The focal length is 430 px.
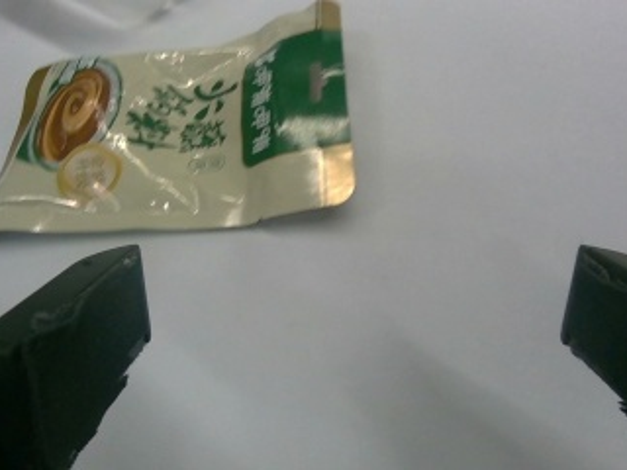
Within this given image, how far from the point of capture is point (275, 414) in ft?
0.449

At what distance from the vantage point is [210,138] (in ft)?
0.665

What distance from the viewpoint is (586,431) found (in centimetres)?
12.5

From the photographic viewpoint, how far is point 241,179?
0.608ft

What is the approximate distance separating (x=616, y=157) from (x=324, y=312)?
14.0cm

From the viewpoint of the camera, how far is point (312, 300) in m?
0.156

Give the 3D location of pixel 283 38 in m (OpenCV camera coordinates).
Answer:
(-0.015, -0.098, 0.212)

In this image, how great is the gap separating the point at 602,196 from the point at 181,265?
0.561ft

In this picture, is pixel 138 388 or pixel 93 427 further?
pixel 138 388

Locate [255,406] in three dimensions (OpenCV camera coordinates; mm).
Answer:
(-19, 56, 139)

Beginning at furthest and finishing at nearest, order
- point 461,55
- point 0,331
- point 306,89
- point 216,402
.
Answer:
1. point 461,55
2. point 306,89
3. point 216,402
4. point 0,331

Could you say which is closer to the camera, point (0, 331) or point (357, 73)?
point (0, 331)

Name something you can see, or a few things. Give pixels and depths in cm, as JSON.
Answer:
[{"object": "pouch", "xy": [177, 126], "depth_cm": 20.8}]

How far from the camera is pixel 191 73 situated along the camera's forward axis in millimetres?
226

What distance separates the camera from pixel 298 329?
15.1 centimetres

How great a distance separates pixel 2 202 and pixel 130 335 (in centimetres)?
15.4

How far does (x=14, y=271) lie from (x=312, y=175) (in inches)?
5.36

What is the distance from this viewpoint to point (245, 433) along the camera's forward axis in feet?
0.442
